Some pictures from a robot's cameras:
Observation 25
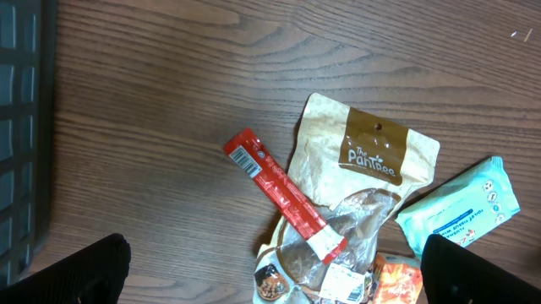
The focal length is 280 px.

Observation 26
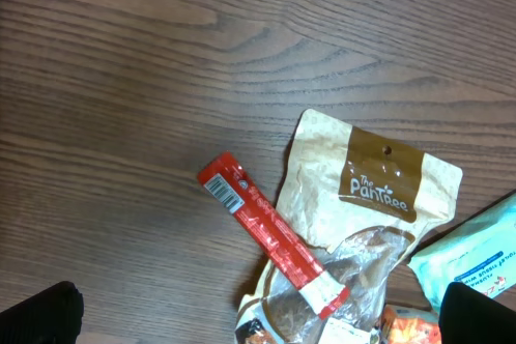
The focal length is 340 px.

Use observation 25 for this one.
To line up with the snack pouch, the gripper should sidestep right.
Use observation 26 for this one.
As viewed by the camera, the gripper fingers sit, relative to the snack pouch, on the left.
